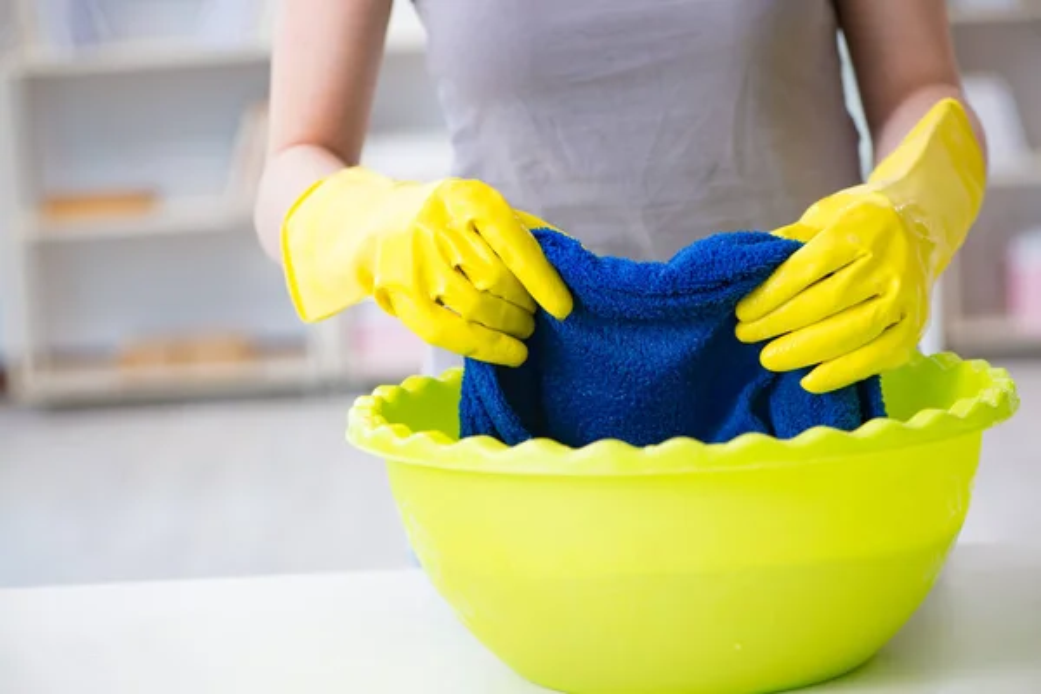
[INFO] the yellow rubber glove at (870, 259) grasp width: 9 cm
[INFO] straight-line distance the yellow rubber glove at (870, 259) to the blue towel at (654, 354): 14 cm
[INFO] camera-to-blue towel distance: 128 cm
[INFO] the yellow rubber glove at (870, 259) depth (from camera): 123 cm
